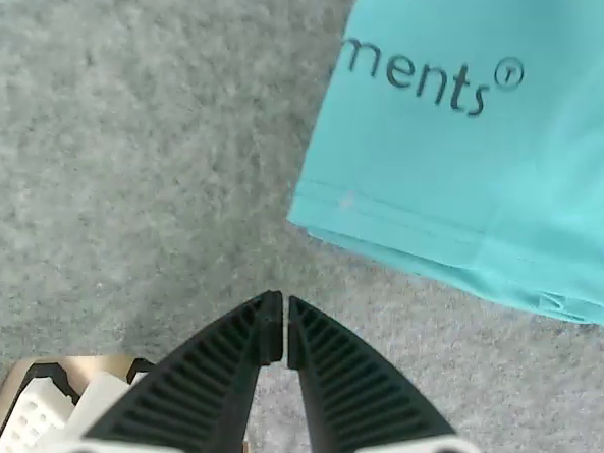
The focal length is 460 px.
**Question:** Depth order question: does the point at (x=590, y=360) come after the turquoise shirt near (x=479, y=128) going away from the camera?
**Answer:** yep

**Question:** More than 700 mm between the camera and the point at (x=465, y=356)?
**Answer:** nope

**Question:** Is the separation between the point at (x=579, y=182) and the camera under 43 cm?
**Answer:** yep

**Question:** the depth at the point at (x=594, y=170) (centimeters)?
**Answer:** about 18.0 cm

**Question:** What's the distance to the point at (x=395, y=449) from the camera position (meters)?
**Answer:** about 0.074 m

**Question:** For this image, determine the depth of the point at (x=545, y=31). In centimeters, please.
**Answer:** about 17.5 cm

